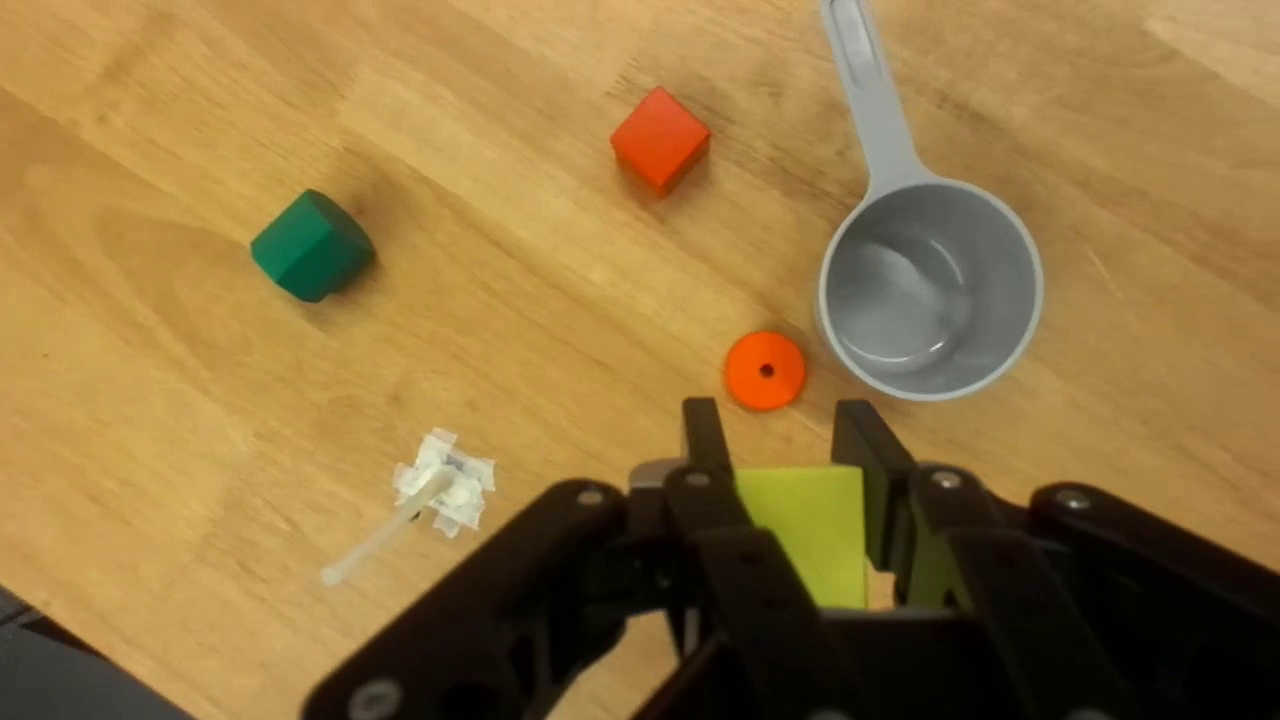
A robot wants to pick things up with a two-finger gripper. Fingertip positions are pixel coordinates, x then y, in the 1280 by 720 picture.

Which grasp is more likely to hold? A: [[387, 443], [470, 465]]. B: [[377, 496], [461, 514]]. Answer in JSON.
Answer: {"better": "B", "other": "misses"}

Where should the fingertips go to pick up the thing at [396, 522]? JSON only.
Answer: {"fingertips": [[394, 480], [434, 528]]}

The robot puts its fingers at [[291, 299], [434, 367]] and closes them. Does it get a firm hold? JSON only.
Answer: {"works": false, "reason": "slips"}

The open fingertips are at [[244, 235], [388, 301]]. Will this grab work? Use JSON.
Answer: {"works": true}

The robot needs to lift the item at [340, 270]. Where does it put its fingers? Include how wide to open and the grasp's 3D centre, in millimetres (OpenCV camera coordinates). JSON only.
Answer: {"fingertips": [[278, 305], [367, 187]], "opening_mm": 73, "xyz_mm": [-155, -56, 355]}

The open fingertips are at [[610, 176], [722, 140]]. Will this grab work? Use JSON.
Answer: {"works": true}

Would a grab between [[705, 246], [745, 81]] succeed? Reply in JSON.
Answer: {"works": false, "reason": "slips"}

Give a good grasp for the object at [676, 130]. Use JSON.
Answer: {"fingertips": [[619, 110], [703, 190]]}

